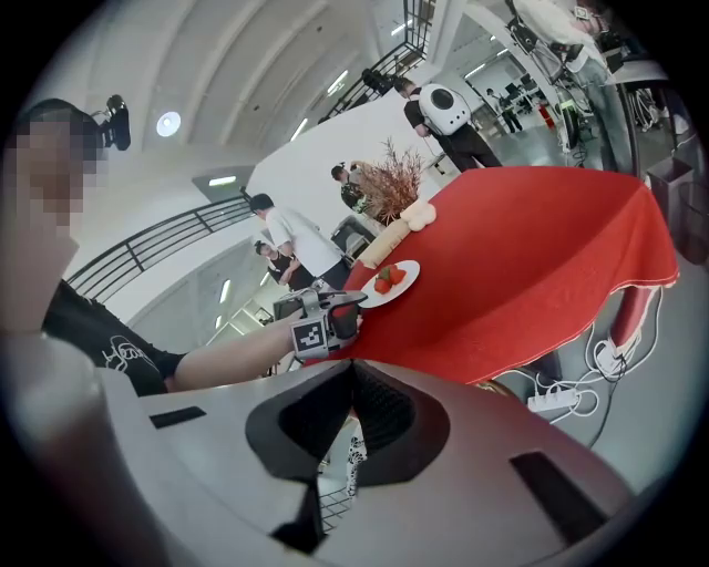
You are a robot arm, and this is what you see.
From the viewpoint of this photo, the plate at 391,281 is 12.8 inches away.
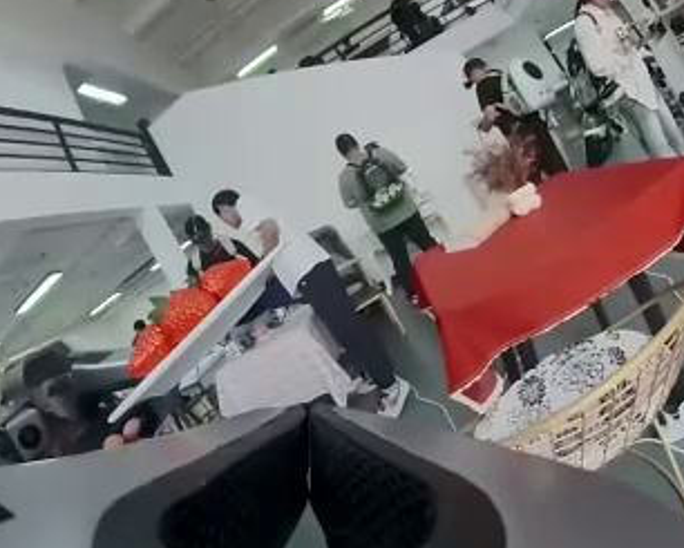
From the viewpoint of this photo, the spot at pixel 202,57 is 204.4 inches away.
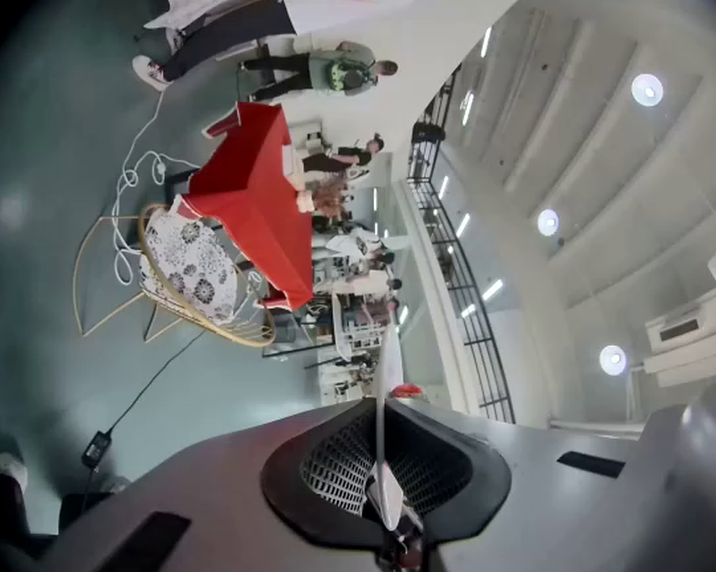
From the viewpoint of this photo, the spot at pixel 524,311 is 140.4 inches away.
